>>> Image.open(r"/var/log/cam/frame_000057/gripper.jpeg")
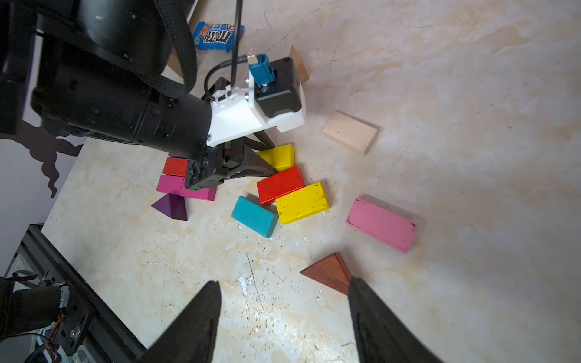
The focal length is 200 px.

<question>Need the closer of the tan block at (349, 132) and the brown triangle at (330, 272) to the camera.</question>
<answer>brown triangle</answer>
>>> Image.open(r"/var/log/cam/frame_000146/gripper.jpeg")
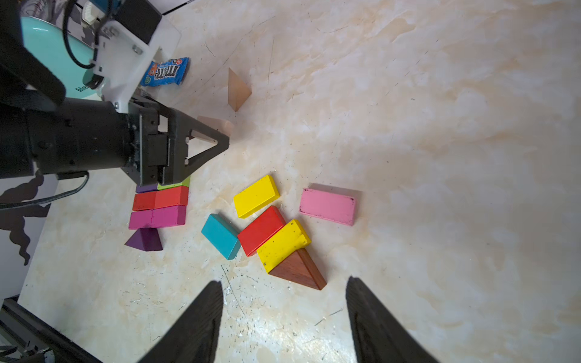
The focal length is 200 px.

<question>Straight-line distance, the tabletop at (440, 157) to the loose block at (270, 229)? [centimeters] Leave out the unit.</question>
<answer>20.1</answer>
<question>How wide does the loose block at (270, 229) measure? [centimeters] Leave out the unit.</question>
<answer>2.9</answer>
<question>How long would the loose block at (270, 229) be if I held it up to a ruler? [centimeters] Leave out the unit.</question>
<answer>6.4</answer>
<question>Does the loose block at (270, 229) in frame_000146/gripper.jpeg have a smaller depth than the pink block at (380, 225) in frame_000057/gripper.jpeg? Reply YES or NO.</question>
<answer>NO</answer>
